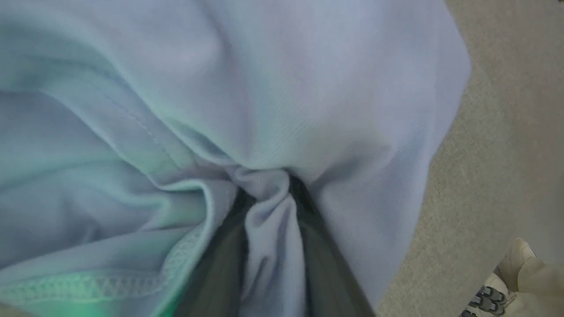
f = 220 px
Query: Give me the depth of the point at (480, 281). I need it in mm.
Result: 155 mm.
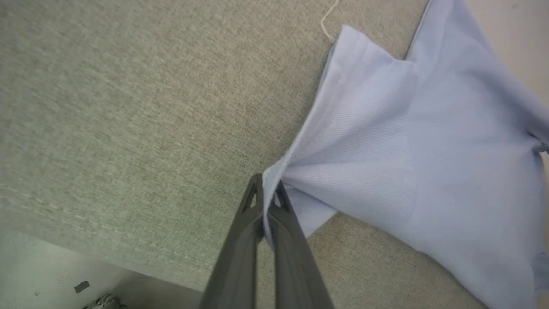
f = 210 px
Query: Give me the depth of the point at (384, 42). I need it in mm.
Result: 161 mm.
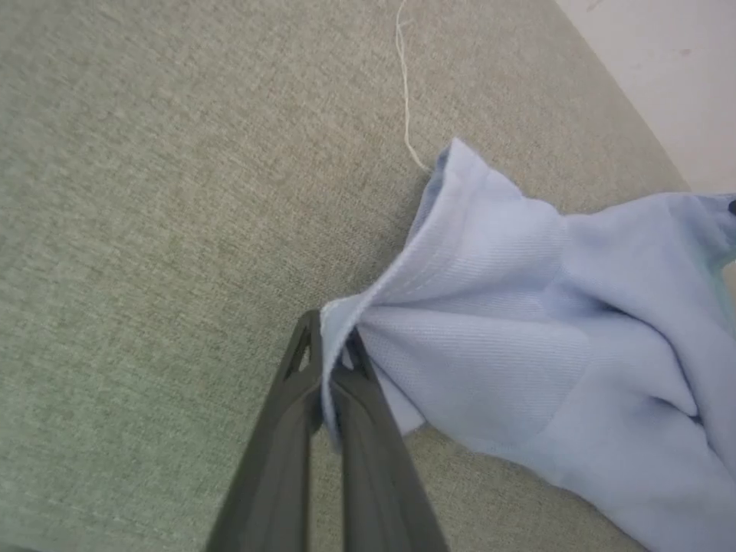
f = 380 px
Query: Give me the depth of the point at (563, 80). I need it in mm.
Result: 250 mm.
